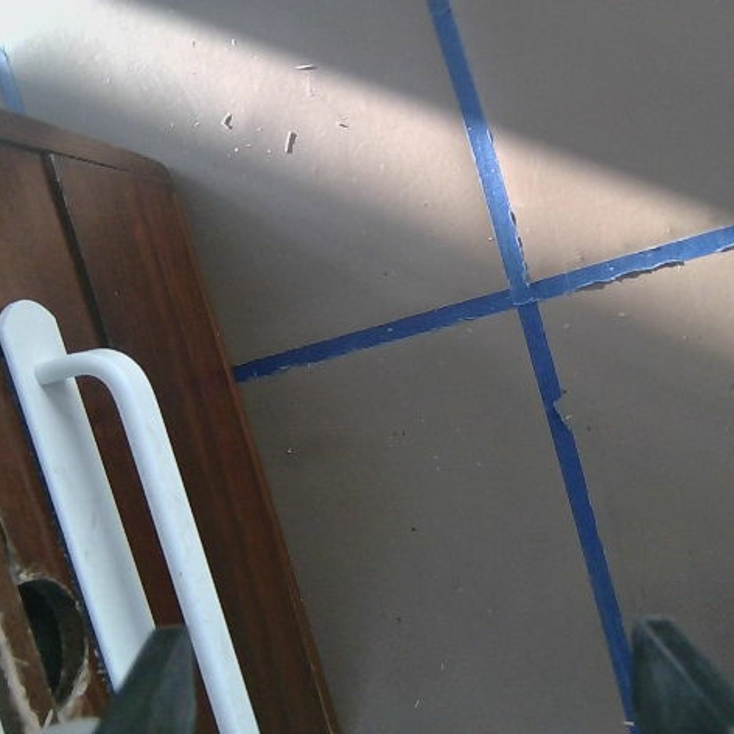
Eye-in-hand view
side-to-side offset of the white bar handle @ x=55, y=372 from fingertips 11 cm to the left to line up with the white bar handle @ x=55, y=372.
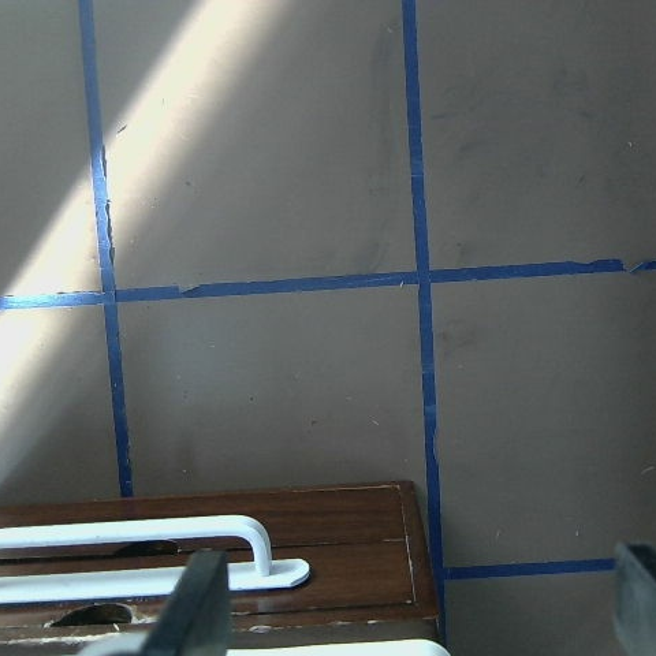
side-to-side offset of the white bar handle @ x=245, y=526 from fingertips 8 cm to the left to line up with the white bar handle @ x=245, y=526.
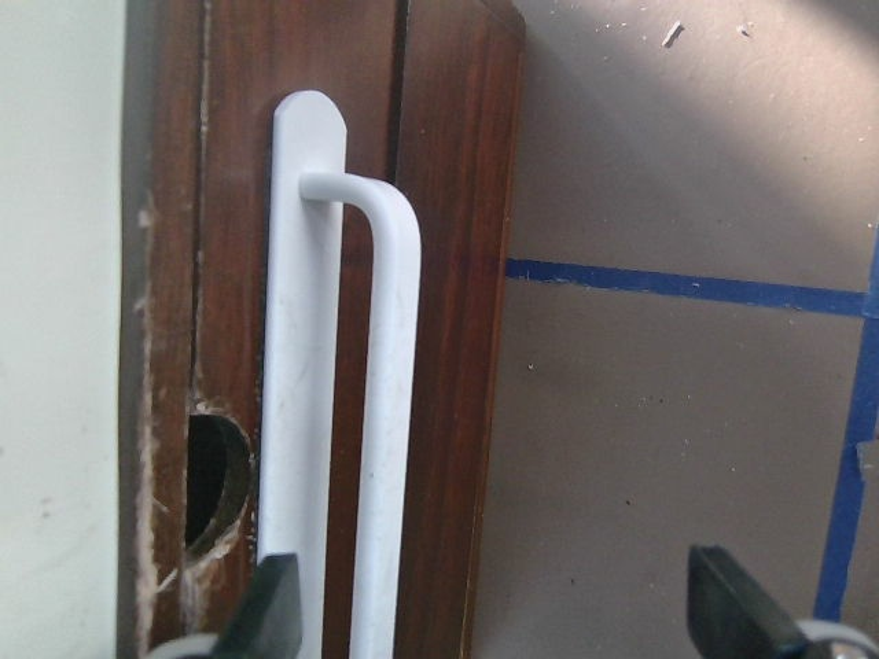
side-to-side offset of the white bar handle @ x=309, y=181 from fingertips 5 cm to the left to line up with the white bar handle @ x=309, y=181.
